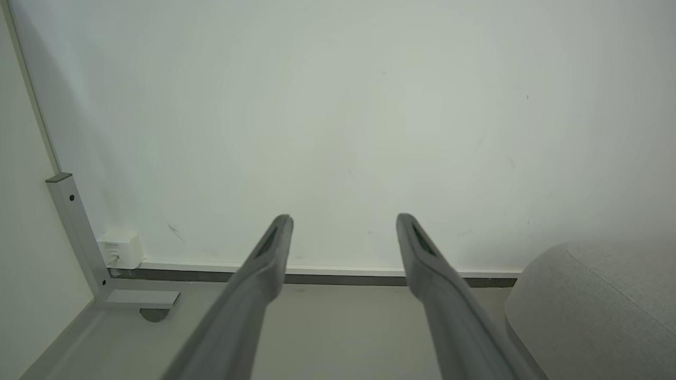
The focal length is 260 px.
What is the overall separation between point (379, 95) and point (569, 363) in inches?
25.27

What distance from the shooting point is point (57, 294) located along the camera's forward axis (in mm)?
480

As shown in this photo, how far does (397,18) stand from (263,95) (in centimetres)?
32.5

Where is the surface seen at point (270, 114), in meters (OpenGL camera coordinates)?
(-0.157, 0.200, -0.583)

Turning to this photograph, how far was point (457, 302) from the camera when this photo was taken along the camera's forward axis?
0.068 metres

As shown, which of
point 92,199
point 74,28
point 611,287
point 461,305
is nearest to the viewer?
point 461,305

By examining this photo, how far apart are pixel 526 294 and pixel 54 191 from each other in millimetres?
999

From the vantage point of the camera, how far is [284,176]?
2.126 ft

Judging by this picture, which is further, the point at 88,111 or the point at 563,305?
the point at 88,111

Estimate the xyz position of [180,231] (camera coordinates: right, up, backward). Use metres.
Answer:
(-0.436, -0.082, -0.695)

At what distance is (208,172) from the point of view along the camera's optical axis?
2.072 ft

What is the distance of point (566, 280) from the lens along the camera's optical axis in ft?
1.567

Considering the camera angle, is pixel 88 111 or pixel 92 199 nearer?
pixel 88 111

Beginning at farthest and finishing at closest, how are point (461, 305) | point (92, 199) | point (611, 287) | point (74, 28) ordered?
point (92, 199) > point (74, 28) > point (611, 287) > point (461, 305)

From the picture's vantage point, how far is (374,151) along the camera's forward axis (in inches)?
25.08

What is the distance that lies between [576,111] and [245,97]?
0.806 meters

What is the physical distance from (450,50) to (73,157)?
3.013ft

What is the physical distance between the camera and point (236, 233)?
2.325 ft

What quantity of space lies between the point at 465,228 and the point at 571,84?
1.440 ft

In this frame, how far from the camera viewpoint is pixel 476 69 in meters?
0.569

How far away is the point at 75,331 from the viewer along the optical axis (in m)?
0.541

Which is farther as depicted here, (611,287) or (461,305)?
(611,287)

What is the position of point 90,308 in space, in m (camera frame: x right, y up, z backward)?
(-0.581, -0.250, -0.568)
